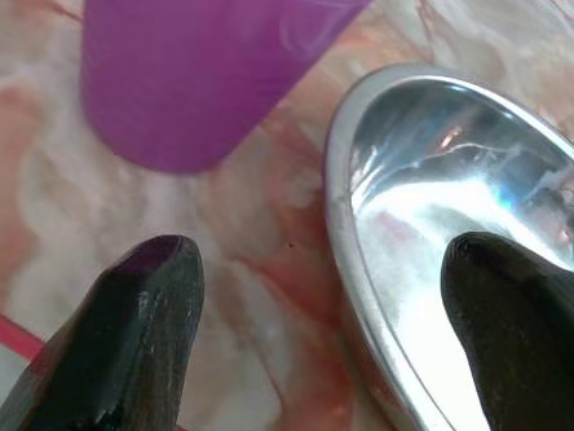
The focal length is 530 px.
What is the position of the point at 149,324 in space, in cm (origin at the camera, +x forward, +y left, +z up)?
(6.9, 1.8, -1.4)

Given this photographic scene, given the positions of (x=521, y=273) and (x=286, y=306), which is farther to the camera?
(x=286, y=306)

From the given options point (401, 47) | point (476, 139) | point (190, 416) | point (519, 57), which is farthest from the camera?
point (519, 57)

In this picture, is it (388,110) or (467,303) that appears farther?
(388,110)

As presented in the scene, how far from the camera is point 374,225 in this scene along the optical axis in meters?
0.192

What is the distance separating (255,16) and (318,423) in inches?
4.14

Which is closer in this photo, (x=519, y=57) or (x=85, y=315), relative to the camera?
(x=85, y=315)

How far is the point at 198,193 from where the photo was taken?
0.165m

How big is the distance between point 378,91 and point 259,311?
0.259 ft

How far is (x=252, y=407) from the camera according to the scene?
13.4cm

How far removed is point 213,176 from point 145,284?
0.100 metres

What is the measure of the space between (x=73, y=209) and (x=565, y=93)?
0.371m

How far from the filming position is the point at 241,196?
0.563ft

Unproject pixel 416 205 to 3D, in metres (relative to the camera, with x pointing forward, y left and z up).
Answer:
(0.205, -0.051, 0.004)

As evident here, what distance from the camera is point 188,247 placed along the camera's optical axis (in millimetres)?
96

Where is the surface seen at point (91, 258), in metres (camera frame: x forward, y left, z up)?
(0.136, 0.051, -0.011)

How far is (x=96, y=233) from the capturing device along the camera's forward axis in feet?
0.462

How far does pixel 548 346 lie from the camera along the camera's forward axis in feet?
0.223

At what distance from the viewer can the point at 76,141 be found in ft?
0.504

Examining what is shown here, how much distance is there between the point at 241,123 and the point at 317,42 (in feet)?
0.113

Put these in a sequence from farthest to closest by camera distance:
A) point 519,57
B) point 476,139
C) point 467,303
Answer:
1. point 519,57
2. point 476,139
3. point 467,303

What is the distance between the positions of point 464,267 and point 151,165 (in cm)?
9.9

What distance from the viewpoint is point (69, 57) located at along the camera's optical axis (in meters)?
0.170
